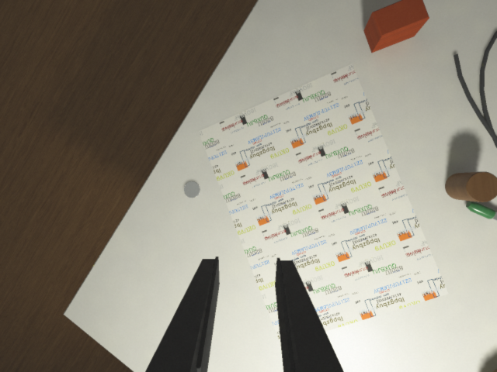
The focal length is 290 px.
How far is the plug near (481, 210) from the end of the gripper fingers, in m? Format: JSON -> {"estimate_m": 0.333}
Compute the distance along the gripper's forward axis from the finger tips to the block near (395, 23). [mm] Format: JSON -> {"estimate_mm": 262}
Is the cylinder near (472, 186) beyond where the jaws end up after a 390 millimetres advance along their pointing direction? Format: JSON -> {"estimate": false}
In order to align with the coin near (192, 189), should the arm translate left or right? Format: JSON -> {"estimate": "left"}
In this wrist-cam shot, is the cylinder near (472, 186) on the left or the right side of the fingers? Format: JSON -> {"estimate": "right"}
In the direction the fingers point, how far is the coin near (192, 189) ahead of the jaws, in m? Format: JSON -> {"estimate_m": 0.254}
